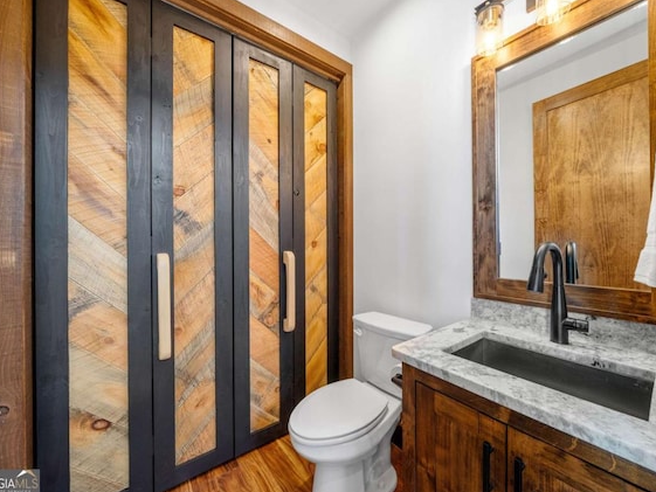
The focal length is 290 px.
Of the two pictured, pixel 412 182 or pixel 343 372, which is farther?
pixel 343 372

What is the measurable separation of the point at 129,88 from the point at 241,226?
29.5 inches

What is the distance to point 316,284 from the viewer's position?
1906 millimetres

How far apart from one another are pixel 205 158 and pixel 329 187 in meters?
0.79

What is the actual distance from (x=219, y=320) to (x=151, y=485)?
75 centimetres

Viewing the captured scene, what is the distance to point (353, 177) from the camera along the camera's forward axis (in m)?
1.99

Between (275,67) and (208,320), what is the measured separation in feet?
4.76

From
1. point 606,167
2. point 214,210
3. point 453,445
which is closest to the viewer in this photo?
point 453,445

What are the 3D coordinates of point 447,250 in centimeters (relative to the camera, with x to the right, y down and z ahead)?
(61, 2, 145)

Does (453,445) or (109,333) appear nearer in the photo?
(453,445)

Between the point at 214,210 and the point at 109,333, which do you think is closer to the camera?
the point at 109,333

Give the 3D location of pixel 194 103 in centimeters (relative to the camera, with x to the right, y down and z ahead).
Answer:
(-64, -69, 144)

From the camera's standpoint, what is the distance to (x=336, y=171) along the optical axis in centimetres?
199

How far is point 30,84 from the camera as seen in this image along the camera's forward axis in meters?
1.09

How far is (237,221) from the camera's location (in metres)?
1.55

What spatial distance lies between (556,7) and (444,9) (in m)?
0.55

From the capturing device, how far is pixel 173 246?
138 cm

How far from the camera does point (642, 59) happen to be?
0.92m

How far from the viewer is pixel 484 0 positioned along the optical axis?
1.28 meters

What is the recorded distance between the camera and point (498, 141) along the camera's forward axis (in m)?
1.26

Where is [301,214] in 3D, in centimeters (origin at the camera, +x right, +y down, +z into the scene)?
(-16, -19, 180)

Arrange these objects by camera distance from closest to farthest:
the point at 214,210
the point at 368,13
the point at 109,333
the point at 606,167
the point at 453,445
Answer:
the point at 453,445
the point at 606,167
the point at 109,333
the point at 214,210
the point at 368,13

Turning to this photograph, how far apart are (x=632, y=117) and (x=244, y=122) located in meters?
1.62
